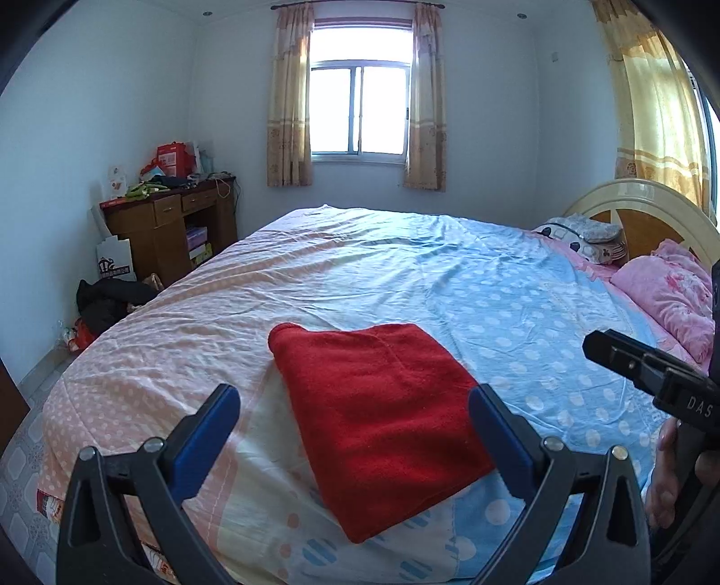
Point to a red garment, then give the depth in m.

<383, 423>, 0.23 metres

